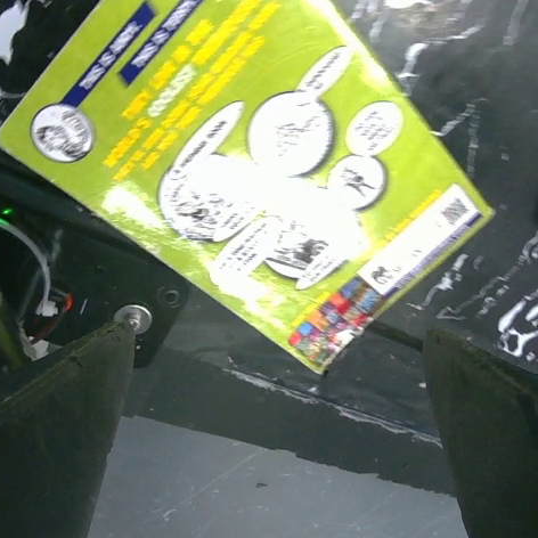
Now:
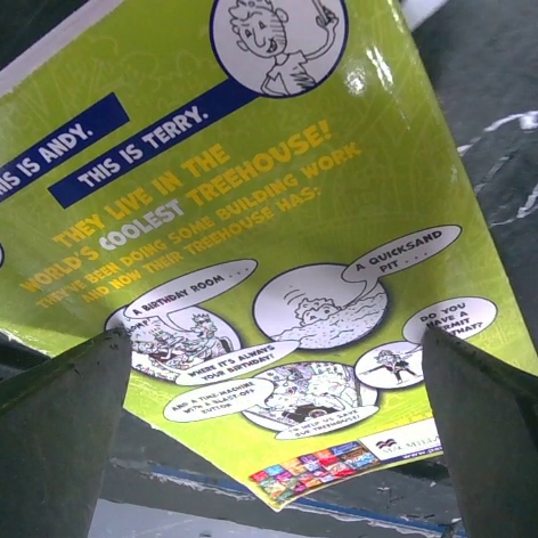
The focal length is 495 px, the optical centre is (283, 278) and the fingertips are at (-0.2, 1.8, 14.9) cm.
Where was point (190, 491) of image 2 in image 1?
[262, 398]
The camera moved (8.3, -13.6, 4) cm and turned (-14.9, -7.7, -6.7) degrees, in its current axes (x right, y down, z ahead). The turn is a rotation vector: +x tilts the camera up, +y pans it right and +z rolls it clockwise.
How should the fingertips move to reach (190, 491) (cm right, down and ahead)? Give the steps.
Same point in image 1: (262, 398)
Lens distortion: small
With the camera's turn undone = (262, 398) rotated by (14.9, 7.7, 6.7) degrees = (322, 268)
Disparity in y = 268 - 491 = -223 px
Pixels from centre = 268 - 278 = -10 px
Depth = (focal length * move down - pixels from centre * move ahead) / disparity = (495 * (-13.6) - (-10) * 4) / (-223) = (-6732 - (-40)) / (-223) = -6692 / (-223) = 30.0 cm
Right of the camera ≈ -5.6 cm
Down from the camera ≈ 13.1 cm
Offset = (right, down, depth) - fingertips = (-5.6, 13.1, 30.0) - (-0.2, 1.8, 14.9) = (-5.4, 11.3, 15.1) cm
Is that point where the fingertips would close? no
